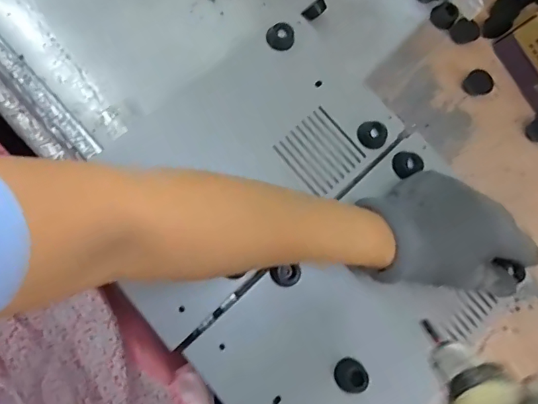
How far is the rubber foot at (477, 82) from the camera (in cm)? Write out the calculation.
Edges: (461, 84), (494, 84)
Real size: about 3.2 cm
Apparent size = 494 - 461 = 33 px
Focal length: about 460 px
Depth = focal length * real size / apparent size = 460 * 3.2 / 33 = 44.6 cm
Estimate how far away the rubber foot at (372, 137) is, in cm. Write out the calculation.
Edges: (356, 135), (388, 135)
Real size: about 2.7 cm
Apparent size = 388 - 356 = 32 px
Depth = focal length * real size / apparent size = 460 * 2.7 / 32 = 38.8 cm
